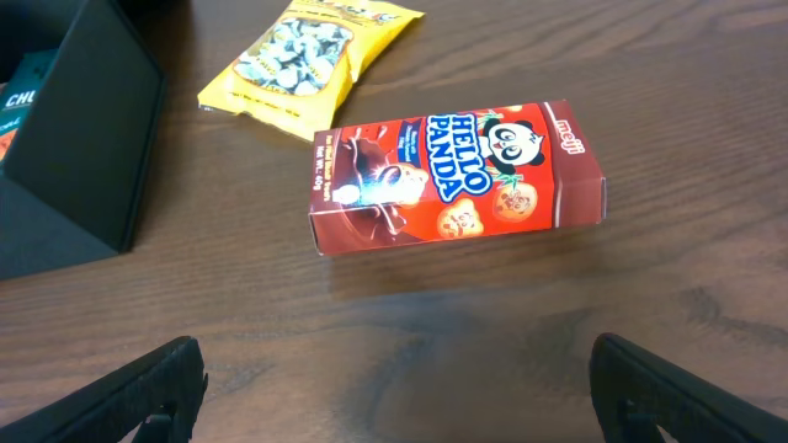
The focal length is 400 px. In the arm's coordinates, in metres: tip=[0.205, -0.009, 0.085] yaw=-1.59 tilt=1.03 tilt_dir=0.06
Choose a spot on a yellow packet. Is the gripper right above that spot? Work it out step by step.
Yellow packet: at (286, 84)
Going straight down, the gripper lands at: (418, 422)
Offset right in the picture ≈ -0.084 m
Offset up in the picture ≈ 0.210 m
Picture right, in the arm's axes = (cos(yaw), sin(yaw)) = (cos(-1.59), sin(-1.59)) = (-0.019, -1.000)
Picture up, in the arm's axes = (-sin(yaw), cos(yaw)) = (1.000, -0.019)
Move = offset right · picture right + offset up · picture up = -0.084 · (-0.019, -1.000) + 0.210 · (1.000, -0.019) = (0.212, 0.080) m
Goal = tip + move = (0.205, -0.009) + (0.212, 0.080) = (0.417, 0.071) m
Length of the move = √(0.212² + 0.080²) = 0.227 m
Lined up (within 0.02 m)? 0.227 ≥ 0.02, so no
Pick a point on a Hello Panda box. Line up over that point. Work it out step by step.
Hello Panda box: at (480, 172)
Going straight down, the gripper lands at: (418, 422)
Offset right in the picture ≈ 0.036 m
Offset up in the picture ≈ 0.102 m
Picture right, in the arm's axes = (cos(yaw), sin(yaw)) = (cos(-1.59), sin(-1.59)) = (-0.019, -1.000)
Picture up, in the arm's axes = (-sin(yaw), cos(yaw)) = (1.000, -0.019)
Move = offset right · picture right + offset up · picture up = 0.036 · (-0.019, -1.000) + 0.102 · (1.000, -0.019) = (0.101, -0.038) m
Goal = tip + move = (0.205, -0.009) + (0.101, -0.038) = (0.306, -0.047) m
Length of the move = √(0.101² + (-0.038)²) = 0.108 m
Lined up before the move (within 0.02 m)? 0.108 ≥ 0.02, so no
